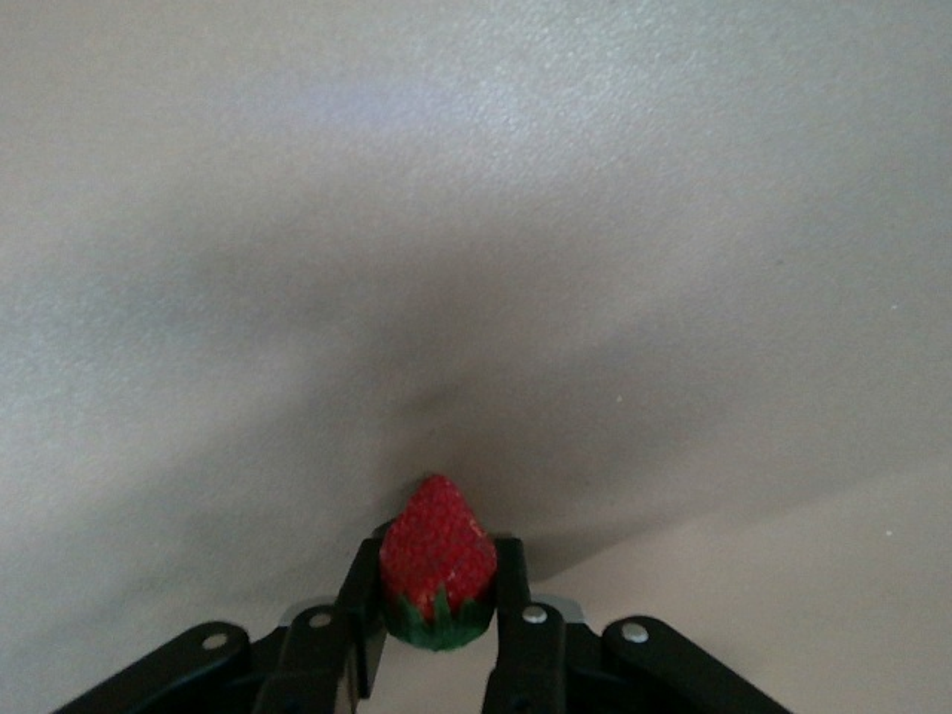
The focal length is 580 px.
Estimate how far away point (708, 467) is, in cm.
15.8
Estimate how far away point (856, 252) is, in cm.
14.1
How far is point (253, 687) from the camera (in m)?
0.104
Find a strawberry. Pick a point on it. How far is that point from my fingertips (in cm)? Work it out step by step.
Where the fingertips would meet: pixel (441, 568), depth ≈ 16.4 cm
Strawberry: pixel (438, 554), depth ≈ 13.5 cm
Ahead = object depth − fingertip depth = 13.5 − 16.4 = -2.9 cm
Right of the fingertips ≈ 0.1 cm
Down from the fingertips ≈ -1.4 cm
Distance = √(ahead² + right² + down²) = √((-2.9)² + 0.1² + (-1.4)²) = 3.2 cm
